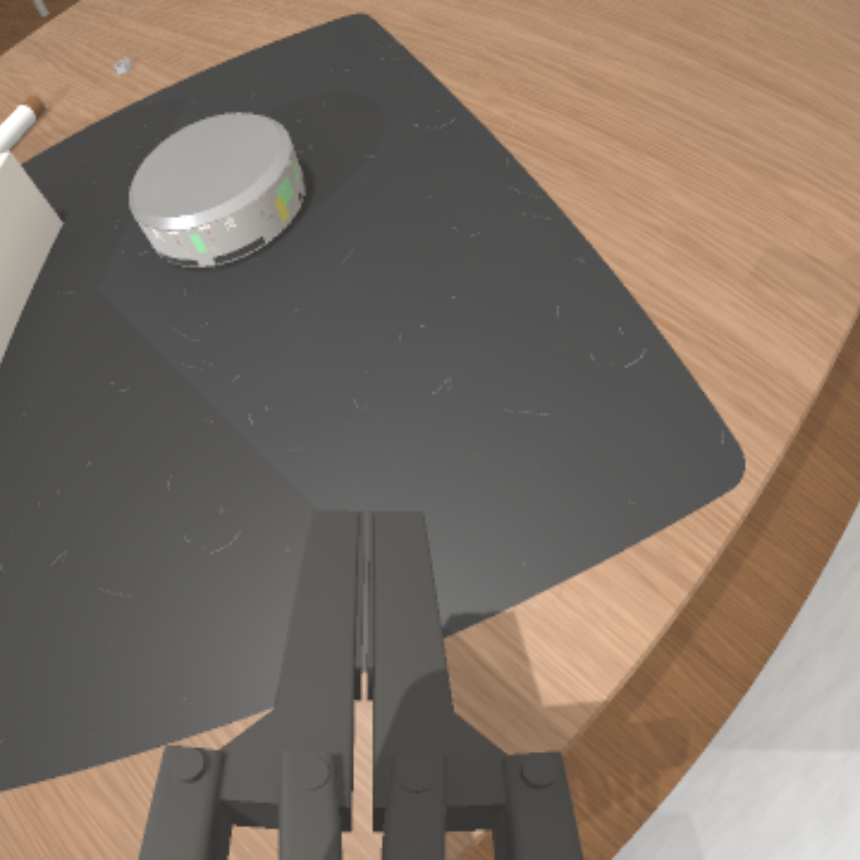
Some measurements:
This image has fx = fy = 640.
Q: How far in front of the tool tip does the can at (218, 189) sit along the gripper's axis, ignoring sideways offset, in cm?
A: 19.8 centimetres more.
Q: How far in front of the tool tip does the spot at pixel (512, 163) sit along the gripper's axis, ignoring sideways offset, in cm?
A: 23.2 centimetres more.
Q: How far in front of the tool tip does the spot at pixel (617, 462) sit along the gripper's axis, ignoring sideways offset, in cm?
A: 8.8 centimetres more.
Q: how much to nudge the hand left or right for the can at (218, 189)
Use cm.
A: Roughly 6.9 centimetres to the left.
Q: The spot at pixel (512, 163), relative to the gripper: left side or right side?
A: Looks like right.
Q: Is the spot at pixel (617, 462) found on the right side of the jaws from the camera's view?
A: yes
